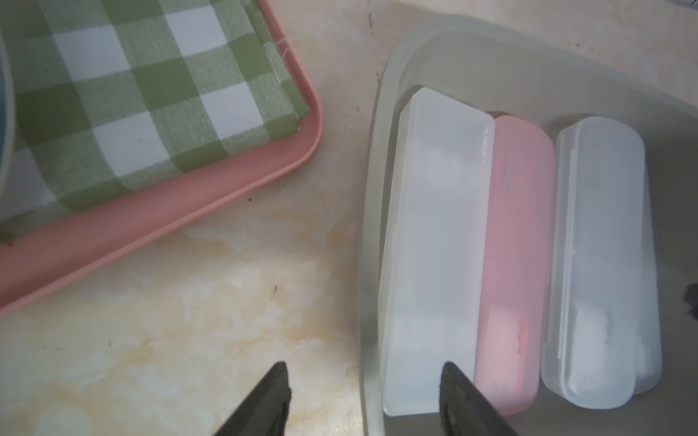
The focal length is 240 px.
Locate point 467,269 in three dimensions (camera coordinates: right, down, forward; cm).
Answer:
(7.6, 2.6, 16.7)

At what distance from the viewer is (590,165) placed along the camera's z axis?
197 millimetres

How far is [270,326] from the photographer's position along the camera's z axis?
0.505 feet

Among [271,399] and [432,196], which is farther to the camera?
[432,196]

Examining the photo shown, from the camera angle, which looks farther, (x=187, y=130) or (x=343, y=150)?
(x=343, y=150)

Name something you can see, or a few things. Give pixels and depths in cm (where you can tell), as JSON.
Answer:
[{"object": "storage box", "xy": [371, 226]}, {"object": "pink case", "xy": [517, 245], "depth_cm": 18.6}, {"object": "checked cloth", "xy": [131, 93], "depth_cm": 12.0}, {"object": "clear case", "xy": [434, 245]}, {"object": "pink tray", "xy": [150, 226], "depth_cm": 13.3}]

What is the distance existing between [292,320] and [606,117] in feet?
0.96

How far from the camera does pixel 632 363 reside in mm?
202

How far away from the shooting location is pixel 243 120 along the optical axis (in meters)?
0.13

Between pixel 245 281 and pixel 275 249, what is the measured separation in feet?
0.08

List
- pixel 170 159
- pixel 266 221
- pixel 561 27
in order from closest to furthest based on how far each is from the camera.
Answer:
pixel 170 159
pixel 266 221
pixel 561 27

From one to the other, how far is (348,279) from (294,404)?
81 millimetres

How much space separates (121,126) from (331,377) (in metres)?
0.18

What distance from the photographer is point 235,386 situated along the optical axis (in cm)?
14.7

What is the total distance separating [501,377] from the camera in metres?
0.17

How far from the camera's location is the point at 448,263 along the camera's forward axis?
16.2cm

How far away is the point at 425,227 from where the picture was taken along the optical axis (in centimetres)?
15.9

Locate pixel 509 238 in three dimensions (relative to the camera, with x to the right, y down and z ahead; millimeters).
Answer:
(115, 7, 184)
